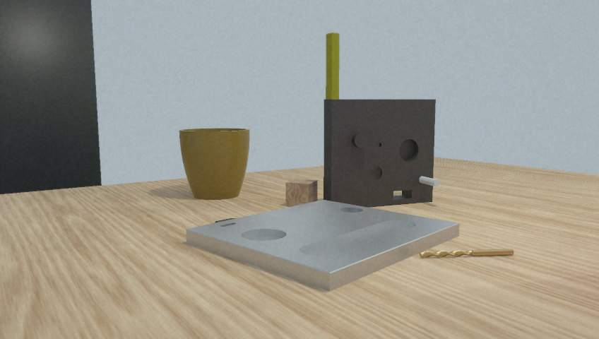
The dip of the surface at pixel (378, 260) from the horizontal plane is 90°.
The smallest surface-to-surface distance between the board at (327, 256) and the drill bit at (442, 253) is 0.5cm.
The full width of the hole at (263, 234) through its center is 3.8cm.
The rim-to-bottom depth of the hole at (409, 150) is 0.9cm.
